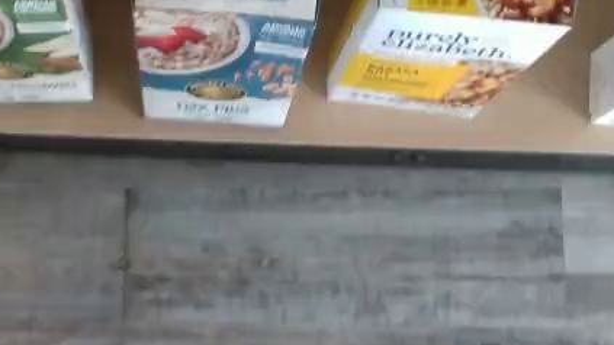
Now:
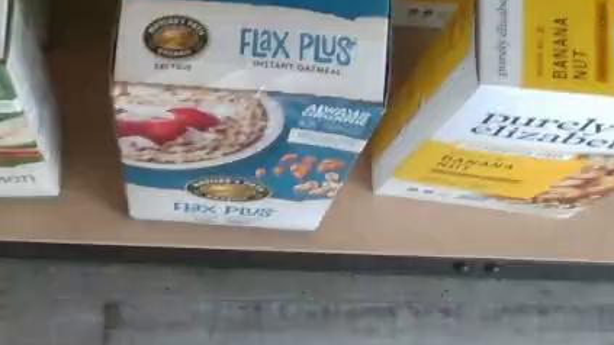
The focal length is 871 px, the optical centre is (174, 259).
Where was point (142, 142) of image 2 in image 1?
[154, 53]
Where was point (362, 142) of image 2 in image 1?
[304, 51]
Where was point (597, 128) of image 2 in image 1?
[465, 40]
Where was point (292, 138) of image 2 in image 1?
[257, 48]
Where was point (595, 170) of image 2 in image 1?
[476, 73]
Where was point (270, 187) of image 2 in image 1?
[245, 88]
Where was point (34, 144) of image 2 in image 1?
[77, 56]
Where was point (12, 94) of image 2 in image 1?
[65, 17]
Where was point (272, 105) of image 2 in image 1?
[241, 23]
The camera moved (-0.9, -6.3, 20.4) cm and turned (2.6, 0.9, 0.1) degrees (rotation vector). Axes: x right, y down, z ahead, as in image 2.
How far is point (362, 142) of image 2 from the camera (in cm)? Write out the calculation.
Same point in image 1: (304, 51)
Lens distortion: small
Without the rotation = (304, 51) rotated by (-2.6, -0.9, -0.1) degrees = (289, 93)
Parallax in x = 289 - 362 = -73 px
Pixels from centre = 289 - 174 = 115 px
Depth = (focal length · move right - pixels from centre · move ahead) / parallax = (871 · (-0.9) - 115 · 20.4) / (-73) = (-783.9 - 2346) / (-73) = -3129.9 / (-73) = 42.9 cm
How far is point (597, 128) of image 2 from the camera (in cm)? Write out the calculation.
Same point in image 1: (465, 40)
Lens distortion: small
Without the rotation = (465, 40) rotated by (-2.6, -0.9, -0.1) degrees = (447, 82)
Parallax in x = 447 - 597 = -150 px
Pixels from centre = 447 - 174 = 273 px
Depth = (focal length · move right - pixels from centre · move ahead) / parallax = (871 · (-0.9) - 273 · 20.4) / (-150) = (-783.9 - 5569.2) / (-150) = -6353.1 / (-150) = 42.4 cm
